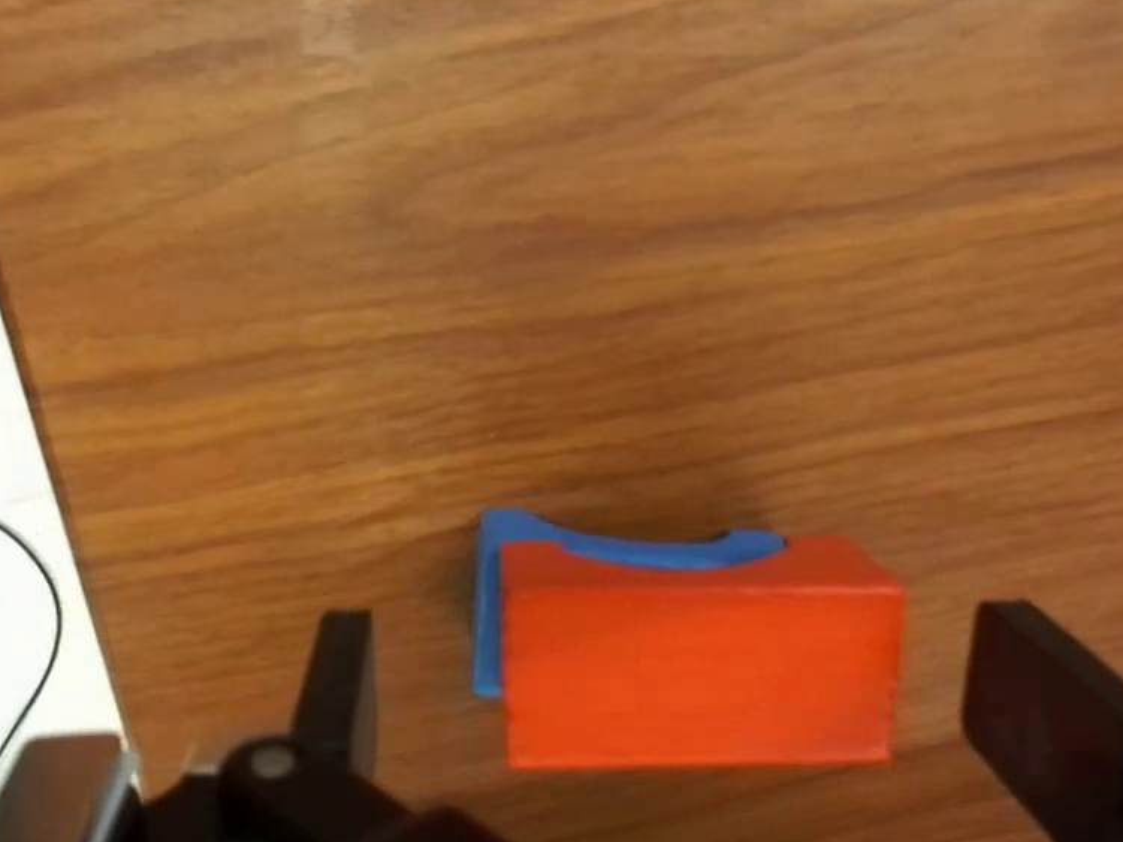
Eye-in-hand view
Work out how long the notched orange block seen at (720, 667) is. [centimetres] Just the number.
6.2

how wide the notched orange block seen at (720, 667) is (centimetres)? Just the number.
3.2

